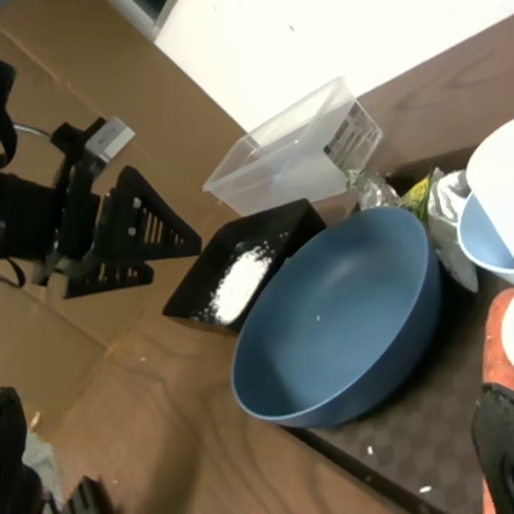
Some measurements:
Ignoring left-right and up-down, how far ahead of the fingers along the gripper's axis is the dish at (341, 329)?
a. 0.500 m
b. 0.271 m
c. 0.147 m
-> b
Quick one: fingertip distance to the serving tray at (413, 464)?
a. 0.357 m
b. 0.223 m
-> b
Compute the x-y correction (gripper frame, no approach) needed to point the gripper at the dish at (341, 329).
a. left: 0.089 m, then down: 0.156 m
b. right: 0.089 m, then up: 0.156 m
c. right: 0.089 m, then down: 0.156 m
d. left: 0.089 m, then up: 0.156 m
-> c
